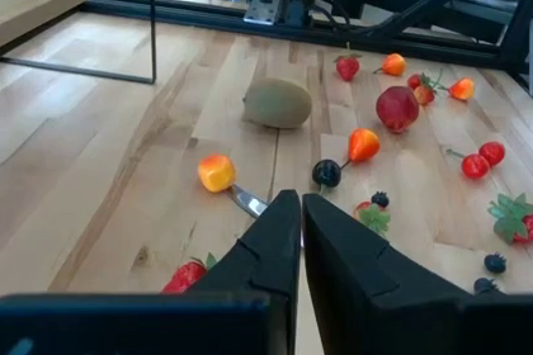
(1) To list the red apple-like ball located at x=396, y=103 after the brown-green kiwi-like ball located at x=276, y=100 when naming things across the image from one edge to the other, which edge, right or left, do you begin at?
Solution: Left.
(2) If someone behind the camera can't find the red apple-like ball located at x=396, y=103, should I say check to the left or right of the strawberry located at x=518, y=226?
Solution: Left.
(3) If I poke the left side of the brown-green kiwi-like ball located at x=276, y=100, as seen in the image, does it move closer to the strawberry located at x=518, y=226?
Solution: Yes.
